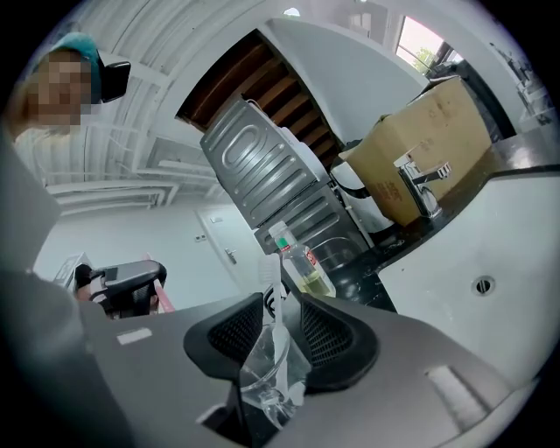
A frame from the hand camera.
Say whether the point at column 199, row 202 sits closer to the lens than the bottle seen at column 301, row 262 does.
No
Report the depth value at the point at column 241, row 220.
About 3.09 m
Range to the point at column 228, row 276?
About 2.08 m
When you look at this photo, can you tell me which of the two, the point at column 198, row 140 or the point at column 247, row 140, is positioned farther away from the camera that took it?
The point at column 198, row 140
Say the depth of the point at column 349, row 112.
About 1.07 m
